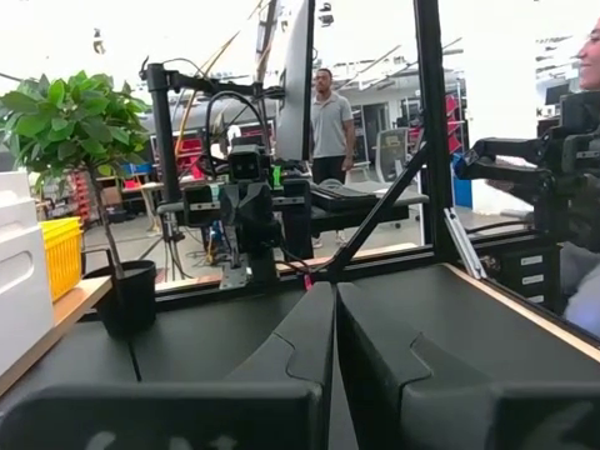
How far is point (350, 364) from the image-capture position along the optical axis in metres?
0.09

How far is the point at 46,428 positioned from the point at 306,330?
46 millimetres

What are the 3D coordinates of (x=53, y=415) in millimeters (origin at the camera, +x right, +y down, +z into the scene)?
(-22, 17, 35)

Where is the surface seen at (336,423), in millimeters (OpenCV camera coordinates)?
(30, 160, 324)

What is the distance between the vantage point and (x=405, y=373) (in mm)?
60

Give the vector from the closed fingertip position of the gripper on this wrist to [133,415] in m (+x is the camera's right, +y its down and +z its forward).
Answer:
(-0.024, -0.003, -0.075)

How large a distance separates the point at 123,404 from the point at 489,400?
0.03 metres

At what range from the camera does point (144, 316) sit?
0.58 m

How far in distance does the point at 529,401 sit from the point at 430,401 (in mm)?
16

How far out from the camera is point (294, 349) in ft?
0.22

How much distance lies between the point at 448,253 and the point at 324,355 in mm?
691

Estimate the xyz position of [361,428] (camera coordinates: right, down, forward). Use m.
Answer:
(0.012, 0.040, 0.079)

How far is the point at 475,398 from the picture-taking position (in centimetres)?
3.9

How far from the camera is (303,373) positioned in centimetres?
6.0

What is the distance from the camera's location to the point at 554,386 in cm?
3.5

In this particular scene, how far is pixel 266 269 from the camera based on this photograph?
66.7 cm

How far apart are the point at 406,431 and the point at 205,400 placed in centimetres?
3.5

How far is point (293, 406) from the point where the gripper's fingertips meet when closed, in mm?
75

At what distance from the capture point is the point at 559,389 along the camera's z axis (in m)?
0.04
